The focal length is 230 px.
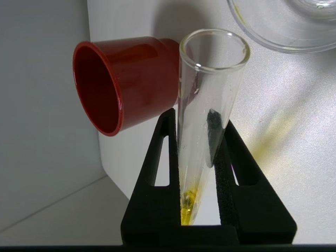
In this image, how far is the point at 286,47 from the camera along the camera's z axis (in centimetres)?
11.8

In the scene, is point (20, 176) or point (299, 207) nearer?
point (299, 207)

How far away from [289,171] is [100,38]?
30.6 cm

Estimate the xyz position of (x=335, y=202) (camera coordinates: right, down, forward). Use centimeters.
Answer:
(12.5, 5.7, 16.3)

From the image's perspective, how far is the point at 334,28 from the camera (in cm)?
12.8

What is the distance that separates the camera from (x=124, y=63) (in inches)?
6.85

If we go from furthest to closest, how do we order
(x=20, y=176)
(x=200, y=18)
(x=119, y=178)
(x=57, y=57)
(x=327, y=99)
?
(x=119, y=178)
(x=20, y=176)
(x=57, y=57)
(x=200, y=18)
(x=327, y=99)

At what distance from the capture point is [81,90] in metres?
0.225

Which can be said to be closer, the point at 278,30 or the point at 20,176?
the point at 278,30

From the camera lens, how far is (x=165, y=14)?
229mm

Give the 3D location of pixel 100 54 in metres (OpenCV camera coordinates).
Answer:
(-0.049, -0.053, 0.167)

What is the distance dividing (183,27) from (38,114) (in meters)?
0.290

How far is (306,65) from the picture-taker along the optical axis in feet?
0.487

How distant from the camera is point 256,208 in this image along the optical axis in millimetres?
71

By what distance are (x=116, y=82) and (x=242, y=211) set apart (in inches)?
5.05

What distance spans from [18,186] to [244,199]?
1.518ft

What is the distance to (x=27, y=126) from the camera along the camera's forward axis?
375mm
